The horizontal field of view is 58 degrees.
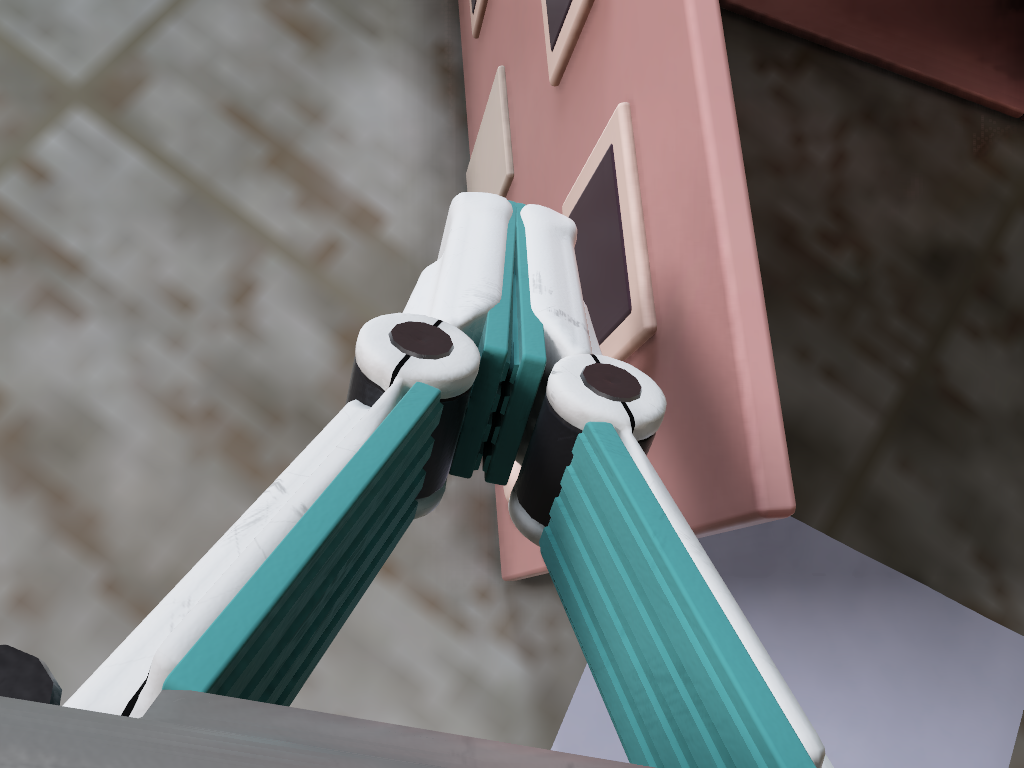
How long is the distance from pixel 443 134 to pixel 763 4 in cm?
20.4

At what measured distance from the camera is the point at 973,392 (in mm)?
491

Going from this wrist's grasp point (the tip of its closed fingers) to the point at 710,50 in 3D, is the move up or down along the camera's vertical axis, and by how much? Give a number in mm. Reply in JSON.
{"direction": "up", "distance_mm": 51}

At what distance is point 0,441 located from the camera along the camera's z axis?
1.292ft

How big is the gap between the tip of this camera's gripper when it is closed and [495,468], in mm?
44

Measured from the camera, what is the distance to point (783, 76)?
51.9cm

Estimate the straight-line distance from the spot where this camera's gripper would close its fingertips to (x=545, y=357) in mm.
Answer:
44

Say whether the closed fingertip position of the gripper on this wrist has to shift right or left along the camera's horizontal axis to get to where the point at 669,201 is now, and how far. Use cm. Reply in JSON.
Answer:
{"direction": "right", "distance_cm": 3.7}

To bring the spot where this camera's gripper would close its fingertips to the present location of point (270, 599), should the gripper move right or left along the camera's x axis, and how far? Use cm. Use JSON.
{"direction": "left", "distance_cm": 2.0}

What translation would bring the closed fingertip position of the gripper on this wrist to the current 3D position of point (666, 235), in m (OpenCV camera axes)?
(0.037, -0.016, 0.033)

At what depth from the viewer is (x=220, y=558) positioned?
0.093 meters

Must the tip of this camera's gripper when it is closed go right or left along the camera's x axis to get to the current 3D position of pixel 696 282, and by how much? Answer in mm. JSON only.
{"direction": "right", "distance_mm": 40}

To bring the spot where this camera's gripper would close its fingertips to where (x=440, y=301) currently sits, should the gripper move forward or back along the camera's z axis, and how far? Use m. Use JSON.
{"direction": "back", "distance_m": 0.033}

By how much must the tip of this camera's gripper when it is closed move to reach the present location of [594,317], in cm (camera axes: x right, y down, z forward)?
(2.5, -0.1, 7.7)

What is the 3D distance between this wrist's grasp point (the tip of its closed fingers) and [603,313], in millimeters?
74

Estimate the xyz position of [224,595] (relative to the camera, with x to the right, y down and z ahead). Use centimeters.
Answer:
(-2.6, 1.9, 8.2)

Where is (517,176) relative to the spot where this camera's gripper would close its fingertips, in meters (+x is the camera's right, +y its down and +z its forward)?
(0.004, -0.063, 0.183)

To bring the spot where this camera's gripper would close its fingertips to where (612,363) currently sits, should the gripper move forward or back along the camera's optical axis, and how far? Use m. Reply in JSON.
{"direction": "back", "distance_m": 0.039}

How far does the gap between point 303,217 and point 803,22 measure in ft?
0.999

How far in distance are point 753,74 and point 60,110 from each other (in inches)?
14.25
